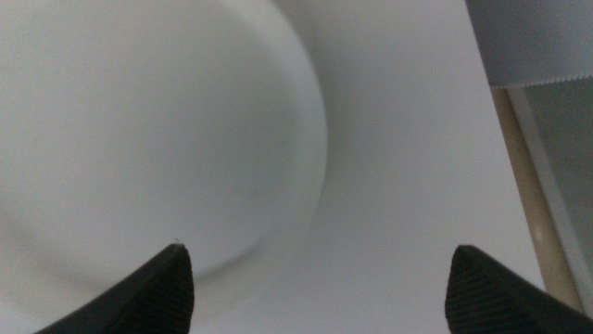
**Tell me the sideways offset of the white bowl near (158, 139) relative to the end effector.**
left 7.6 centimeters

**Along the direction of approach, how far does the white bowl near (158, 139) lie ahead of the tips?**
10.5 centimeters

